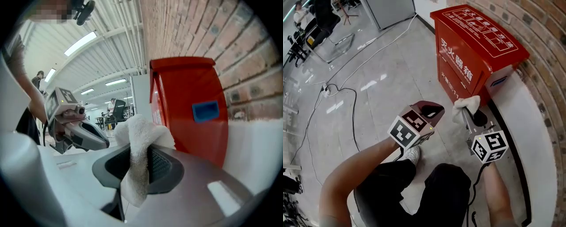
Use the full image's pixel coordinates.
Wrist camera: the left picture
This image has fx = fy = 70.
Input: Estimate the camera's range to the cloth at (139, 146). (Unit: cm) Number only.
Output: 8.2
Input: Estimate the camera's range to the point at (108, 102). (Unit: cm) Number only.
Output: 458.4
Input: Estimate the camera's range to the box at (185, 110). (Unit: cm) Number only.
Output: 11.3
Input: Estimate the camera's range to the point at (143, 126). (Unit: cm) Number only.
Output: 9.4
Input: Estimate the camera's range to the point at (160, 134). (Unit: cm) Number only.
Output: 9.5
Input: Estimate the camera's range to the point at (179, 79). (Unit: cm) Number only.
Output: 11.8
